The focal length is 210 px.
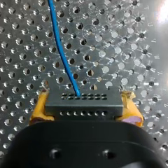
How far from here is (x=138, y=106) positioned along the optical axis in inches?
10.78

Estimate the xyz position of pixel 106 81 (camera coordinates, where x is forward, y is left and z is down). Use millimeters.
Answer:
(278, -30, -3)

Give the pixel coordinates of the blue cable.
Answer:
[62, 52]

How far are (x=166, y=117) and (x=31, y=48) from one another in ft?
0.65

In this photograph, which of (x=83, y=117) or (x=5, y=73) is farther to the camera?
(x=5, y=73)

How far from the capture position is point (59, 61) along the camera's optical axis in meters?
0.28

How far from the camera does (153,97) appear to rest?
0.27m

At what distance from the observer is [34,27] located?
0.28 meters

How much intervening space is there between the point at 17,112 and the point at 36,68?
0.06 m

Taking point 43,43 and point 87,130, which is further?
point 43,43

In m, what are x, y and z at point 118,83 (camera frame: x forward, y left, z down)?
(0.276, -0.046, 0.000)

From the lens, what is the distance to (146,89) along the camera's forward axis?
273 mm

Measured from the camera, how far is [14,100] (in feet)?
0.92

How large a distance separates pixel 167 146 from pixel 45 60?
0.20m

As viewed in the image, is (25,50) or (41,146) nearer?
(41,146)

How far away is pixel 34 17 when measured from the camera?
27.6cm

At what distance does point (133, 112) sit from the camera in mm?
115

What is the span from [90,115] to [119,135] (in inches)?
1.32

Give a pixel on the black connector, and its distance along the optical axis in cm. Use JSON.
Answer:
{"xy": [82, 100], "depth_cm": 11.4}
